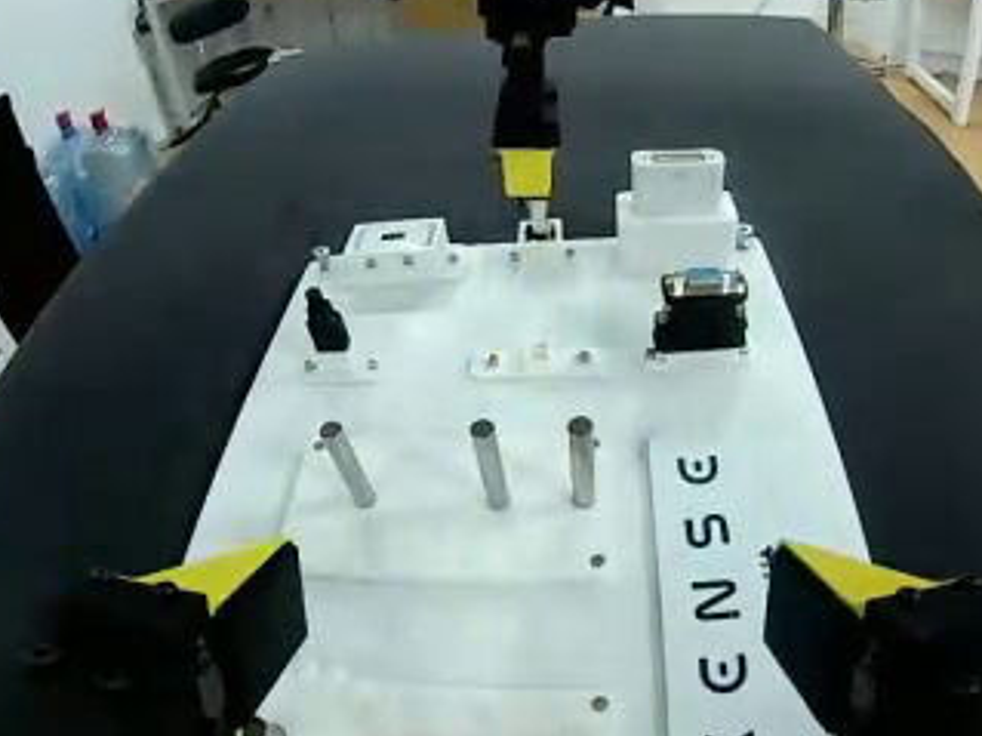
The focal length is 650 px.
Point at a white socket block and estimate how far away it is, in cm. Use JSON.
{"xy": [675, 183], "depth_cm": 30.0}
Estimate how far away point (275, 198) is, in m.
0.449
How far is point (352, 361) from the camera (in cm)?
29.3
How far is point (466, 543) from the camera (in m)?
0.212
